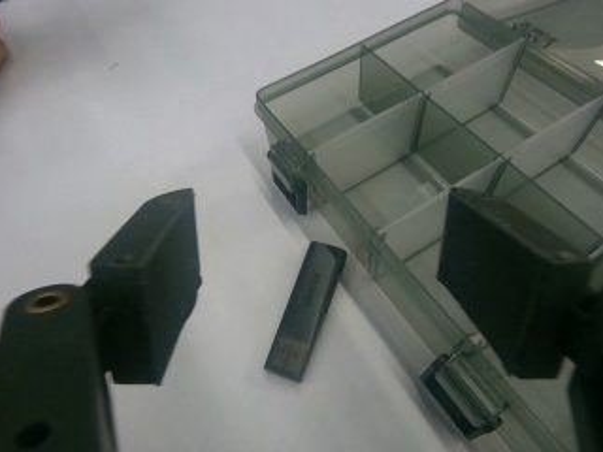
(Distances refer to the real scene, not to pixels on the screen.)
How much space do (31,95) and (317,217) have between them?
0.227 m

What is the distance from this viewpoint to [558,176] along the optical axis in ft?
0.681

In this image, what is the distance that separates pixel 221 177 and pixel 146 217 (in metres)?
0.141

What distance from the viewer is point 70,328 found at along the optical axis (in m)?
0.063

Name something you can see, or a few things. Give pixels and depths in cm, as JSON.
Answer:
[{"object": "USB stick", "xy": [308, 311], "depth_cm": 17.3}, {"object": "organizer box", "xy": [421, 123], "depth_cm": 20.2}]

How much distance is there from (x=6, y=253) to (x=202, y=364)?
5.07 inches

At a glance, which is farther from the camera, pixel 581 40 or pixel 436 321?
pixel 581 40

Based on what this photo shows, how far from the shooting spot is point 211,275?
19.6 centimetres

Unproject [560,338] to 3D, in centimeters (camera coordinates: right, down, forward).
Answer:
(4.9, 2.1, 7.9)

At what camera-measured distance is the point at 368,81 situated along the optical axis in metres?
0.224

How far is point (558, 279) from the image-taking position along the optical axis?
0.243 feet

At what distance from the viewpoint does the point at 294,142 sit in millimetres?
181

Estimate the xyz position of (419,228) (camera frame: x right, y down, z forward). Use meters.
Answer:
(0.049, 0.001, 0.170)

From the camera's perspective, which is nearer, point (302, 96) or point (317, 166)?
point (317, 166)

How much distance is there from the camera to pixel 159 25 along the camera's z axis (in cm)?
30.9

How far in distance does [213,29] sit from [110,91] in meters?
0.089

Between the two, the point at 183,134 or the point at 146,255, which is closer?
the point at 146,255

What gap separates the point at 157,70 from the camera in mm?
281
